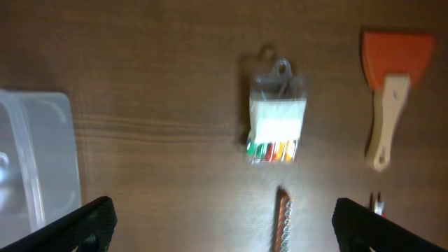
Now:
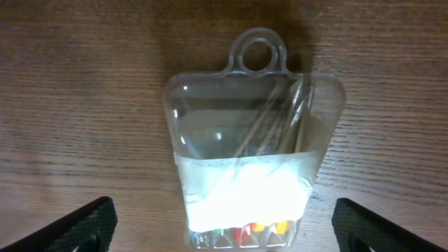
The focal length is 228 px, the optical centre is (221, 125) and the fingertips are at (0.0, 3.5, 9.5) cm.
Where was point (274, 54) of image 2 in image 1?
[288, 66]
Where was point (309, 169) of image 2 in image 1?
[301, 109]
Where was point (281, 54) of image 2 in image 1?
[289, 68]
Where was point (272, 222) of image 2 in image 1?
[287, 140]
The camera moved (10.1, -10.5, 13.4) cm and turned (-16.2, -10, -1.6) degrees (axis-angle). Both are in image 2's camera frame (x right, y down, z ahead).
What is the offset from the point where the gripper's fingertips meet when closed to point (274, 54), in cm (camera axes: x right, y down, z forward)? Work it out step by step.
Match in image 1: (288, 66)
Lens distortion: small
Without the rotation = (288, 66) rotated by (16.2, 10, 1.6) degrees = (350, -16)
Parallax in x = 350 - 274 = 76 px
Pixels from centre = 350 - 221 = 129 px
Depth = (focal length · move right - pixels from centre · move ahead) / parallax = (228 · 10.1 - 129 · 13.4) / 76 = (2302.8 - 1728.6) / 76 = 574.2 / 76 = 7.6 cm
Right of the camera = (x - centre x) · depth / focal length = (274 - 221) · 7.6 / 228 = 1.8 cm
Down from the camera = (y - centre y) · depth / focal length = (54 - 125) · 7.6 / 228 = -2.4 cm
Offset = (right, down, depth) - fingertips = (1.8, -2.4, 7.6) - (0.0, 3.5, 9.5) = (1.8, -5.9, -1.9) cm
Between the fingers? no
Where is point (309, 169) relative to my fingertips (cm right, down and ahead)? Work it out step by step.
Match in image 1: (301, 109)
Lens distortion: small
Without the rotation = (301, 109) rotated by (16.2, 10, 1.6) degrees = (358, 40)
Parallax in y = 40 - 169 = -129 px
Pixels from centre = 40 - 125 = -85 px
Depth = (focal length · move down - pixels from centre · move ahead) / parallax = (228 · (-10.5) - (-85) · 13.4) / (-129) = (-2394 - (-1139)) / (-129) = -1255 / (-129) = 9.7 cm
Right of the camera = (x - centre x) · depth / focal length = (309 - 221) · 9.7 / 228 = 3.7 cm
Down from the camera = (y - centre y) · depth / focal length = (169 - 125) · 9.7 / 228 = 1.9 cm
Offset = (right, down, depth) - fingertips = (3.7, 1.9, 9.7) - (0.0, 3.5, 9.5) = (3.7, -1.6, 0.2) cm
Between the fingers? maybe
